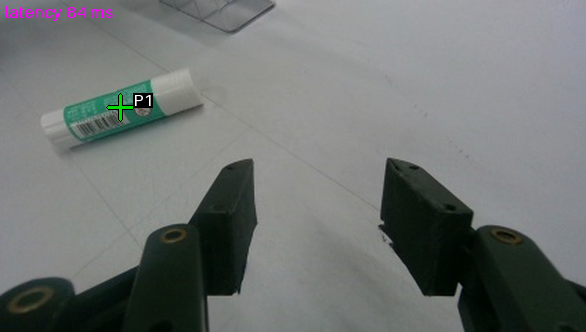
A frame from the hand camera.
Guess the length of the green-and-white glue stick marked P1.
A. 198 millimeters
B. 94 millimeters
B
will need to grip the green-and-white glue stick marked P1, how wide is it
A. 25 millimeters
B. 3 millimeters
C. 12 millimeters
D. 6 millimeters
A
